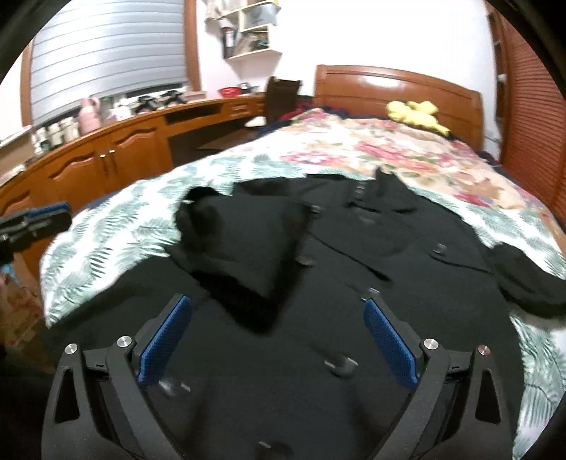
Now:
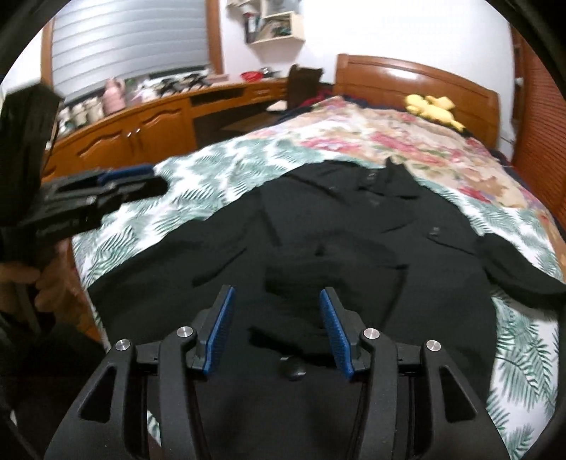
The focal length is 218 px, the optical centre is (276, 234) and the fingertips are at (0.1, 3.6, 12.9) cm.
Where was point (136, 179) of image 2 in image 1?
[43, 215]
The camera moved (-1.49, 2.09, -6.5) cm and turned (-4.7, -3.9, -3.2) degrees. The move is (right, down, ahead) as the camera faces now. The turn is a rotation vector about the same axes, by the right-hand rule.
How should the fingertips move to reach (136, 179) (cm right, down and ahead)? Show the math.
In image 1: (43, 215)
Lens distortion: too large to triangulate
Estimated depth ≈ 13.8 cm
Right of the camera ≈ -10.8 cm
Down from the camera ≈ -4.2 cm
Offset = (right, down, depth) - fingertips = (-10.8, -4.2, 13.8) - (0.1, 3.6, 12.9) = (-10.9, -7.8, 0.9) cm
Between the fingers? no
